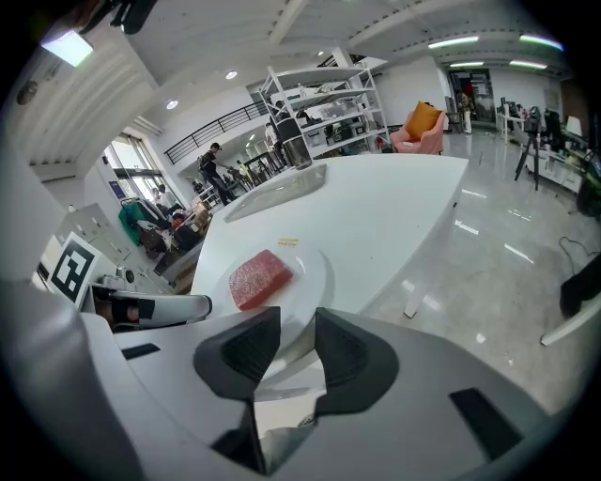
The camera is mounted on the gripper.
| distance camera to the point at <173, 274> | 200.0 cm |
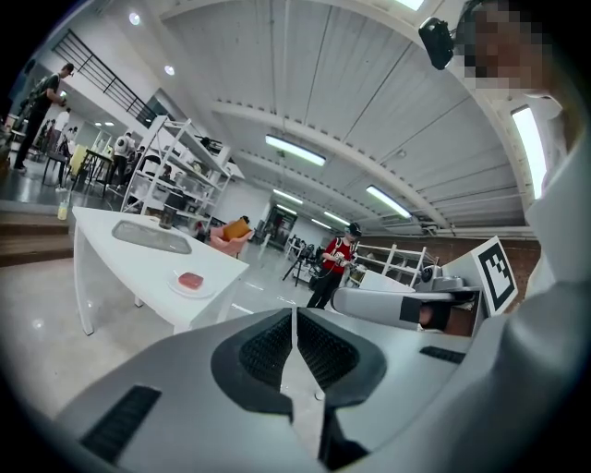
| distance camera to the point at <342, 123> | 169.0 cm |
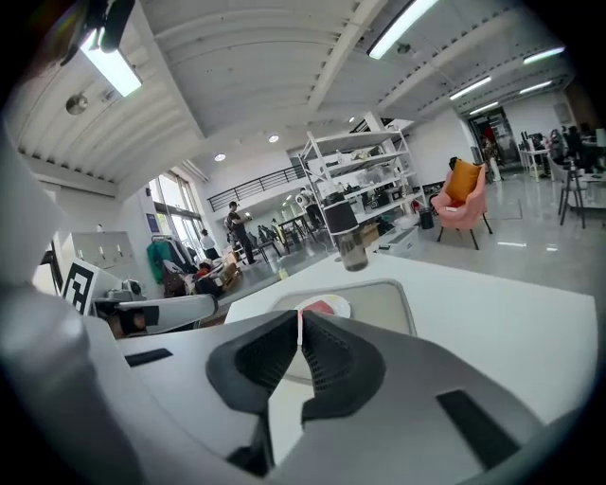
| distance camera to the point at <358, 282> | 36.4 cm |
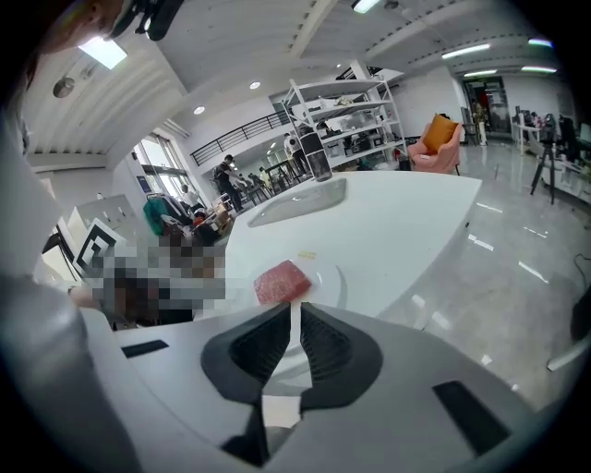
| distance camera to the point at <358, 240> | 20.6 cm |
